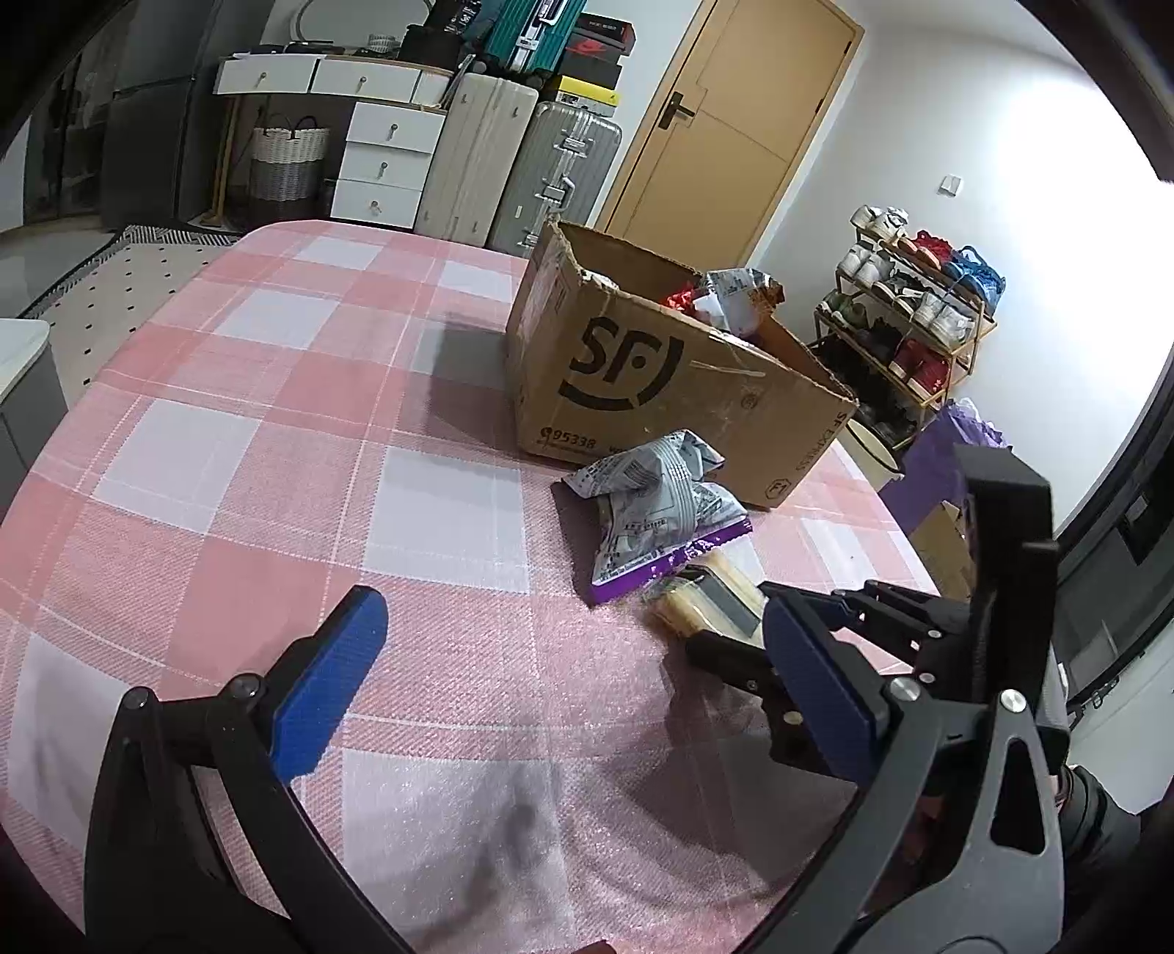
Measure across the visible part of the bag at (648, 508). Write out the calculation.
Actual size ≈ 5.9 cm
Opposite edges: (624, 452), (675, 568)
Size in the image = √((675 - 624)² + (568 - 452)²) = 127 px
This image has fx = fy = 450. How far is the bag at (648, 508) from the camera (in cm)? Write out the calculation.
Distance = focal length × actual size / size in the image = 450 × 5.9 / 127 = 20.9 cm
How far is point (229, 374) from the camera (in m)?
0.204
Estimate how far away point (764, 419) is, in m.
0.237
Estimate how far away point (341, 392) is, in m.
0.232
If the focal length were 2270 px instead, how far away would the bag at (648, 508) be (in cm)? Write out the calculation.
Distance = focal length × actual size / size in the image = 2270 × 5.9 / 127 = 105.5 cm
